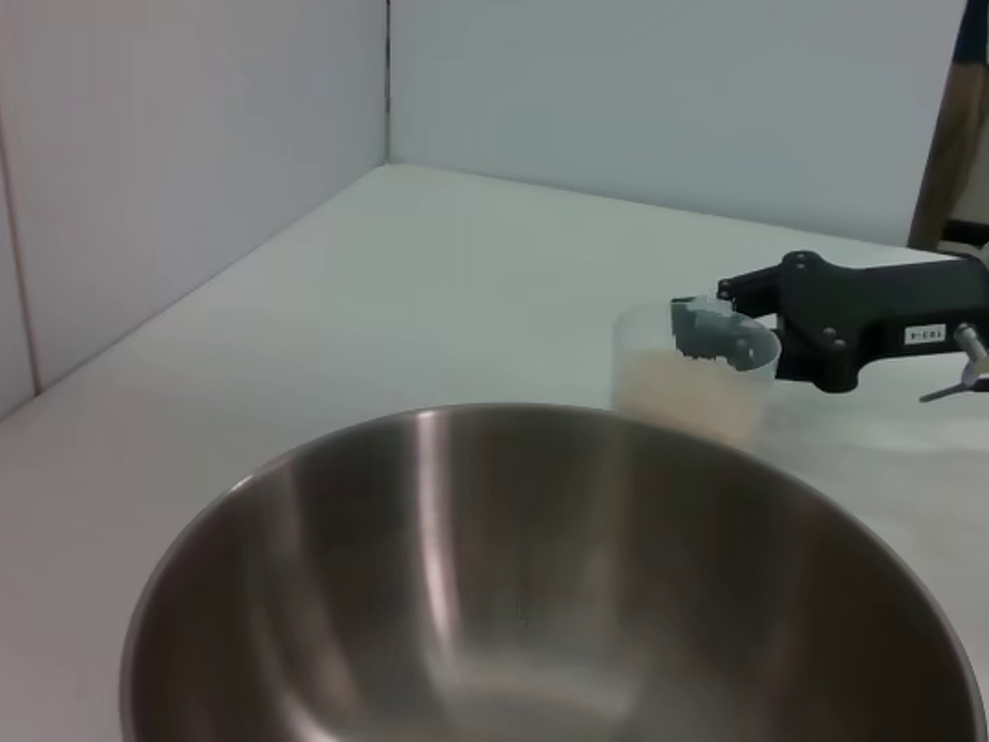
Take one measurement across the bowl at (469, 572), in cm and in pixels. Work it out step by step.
True span: about 21.7 cm
Edges: (154, 574), (911, 574)
Span in pixels = 911 - 154 = 757 px
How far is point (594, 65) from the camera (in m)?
0.804
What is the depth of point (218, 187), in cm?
66.2
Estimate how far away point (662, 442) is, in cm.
39.1
